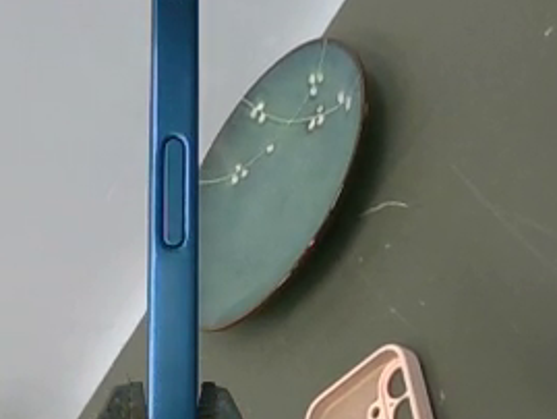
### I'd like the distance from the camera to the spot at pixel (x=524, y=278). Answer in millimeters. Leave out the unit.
365

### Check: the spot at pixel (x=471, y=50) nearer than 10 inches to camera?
No.

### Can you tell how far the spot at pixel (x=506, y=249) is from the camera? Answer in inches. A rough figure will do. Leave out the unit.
15

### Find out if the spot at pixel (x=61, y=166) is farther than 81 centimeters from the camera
No.

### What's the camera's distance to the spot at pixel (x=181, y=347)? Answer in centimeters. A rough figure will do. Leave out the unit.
12

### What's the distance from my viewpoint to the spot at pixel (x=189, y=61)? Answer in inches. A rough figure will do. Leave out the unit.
5

